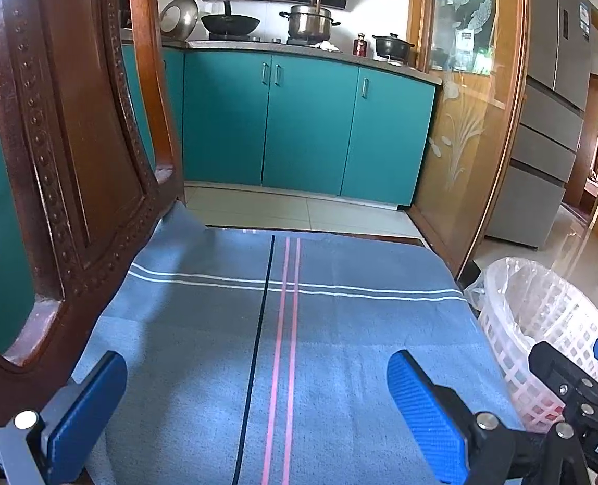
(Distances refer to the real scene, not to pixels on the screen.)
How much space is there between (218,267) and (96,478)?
0.282m

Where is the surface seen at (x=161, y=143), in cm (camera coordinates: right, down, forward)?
(-18.2, -13.7, 39.0)

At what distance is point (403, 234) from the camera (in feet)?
5.047

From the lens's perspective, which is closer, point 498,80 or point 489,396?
point 489,396

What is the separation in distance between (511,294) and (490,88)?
3.300 feet

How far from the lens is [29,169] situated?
0.141 meters

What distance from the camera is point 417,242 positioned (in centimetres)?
51.7

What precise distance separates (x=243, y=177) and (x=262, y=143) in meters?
0.209

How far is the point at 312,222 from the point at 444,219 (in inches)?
24.79

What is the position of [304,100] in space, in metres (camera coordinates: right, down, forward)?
(0.042, -0.681, 1.436)

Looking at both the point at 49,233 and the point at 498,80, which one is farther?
the point at 498,80

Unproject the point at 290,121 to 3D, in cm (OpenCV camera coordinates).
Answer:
(-3.0, -59.1, 148.8)

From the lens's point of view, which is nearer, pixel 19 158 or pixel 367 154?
pixel 19 158

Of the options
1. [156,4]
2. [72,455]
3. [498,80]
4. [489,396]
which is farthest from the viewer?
[498,80]

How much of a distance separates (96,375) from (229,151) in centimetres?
157.5

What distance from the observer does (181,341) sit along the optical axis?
27.4cm

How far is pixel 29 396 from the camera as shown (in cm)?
11.6

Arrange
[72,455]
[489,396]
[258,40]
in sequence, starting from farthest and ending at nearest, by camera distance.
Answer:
[258,40], [489,396], [72,455]

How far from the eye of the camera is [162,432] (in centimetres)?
19.1

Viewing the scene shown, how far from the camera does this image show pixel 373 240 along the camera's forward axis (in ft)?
1.543

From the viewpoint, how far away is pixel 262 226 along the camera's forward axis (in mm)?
1379

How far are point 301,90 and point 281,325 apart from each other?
136.1cm

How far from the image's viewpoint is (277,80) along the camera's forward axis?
1.380m
